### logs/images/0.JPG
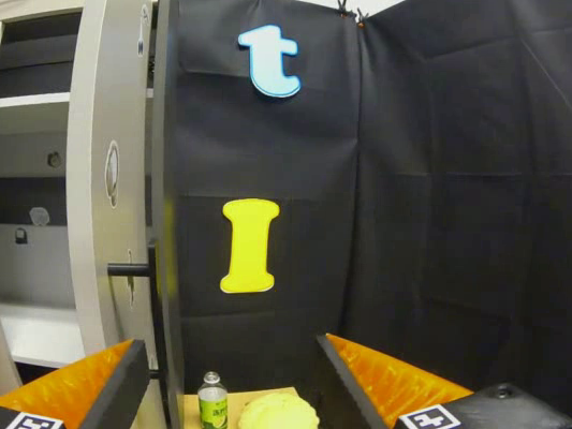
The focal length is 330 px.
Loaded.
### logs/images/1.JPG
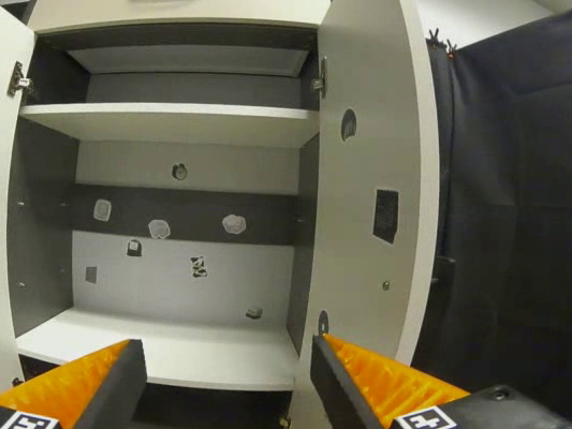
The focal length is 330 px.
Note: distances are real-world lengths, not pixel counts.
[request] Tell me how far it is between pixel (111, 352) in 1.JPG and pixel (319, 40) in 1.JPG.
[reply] 19.5 in
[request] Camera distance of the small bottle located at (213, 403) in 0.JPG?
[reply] 22.2 in
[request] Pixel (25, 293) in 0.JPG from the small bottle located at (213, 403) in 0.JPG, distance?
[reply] 20.2 in
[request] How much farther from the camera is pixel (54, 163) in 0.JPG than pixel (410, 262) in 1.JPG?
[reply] 13.6 in
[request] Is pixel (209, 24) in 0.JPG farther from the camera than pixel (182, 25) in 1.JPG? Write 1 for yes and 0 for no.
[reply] 1
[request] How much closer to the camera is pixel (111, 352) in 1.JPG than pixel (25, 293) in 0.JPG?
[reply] 16.7 in
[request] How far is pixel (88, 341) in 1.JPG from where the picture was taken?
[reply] 17.6 in
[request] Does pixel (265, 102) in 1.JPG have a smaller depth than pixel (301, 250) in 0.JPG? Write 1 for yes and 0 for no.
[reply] 1
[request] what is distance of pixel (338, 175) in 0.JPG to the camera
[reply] 34.9 in
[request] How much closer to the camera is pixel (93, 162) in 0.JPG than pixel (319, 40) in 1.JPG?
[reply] 10.5 in
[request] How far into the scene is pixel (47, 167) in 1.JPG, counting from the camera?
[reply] 18.4 in
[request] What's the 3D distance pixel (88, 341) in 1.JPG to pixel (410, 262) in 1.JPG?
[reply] 21.1 in
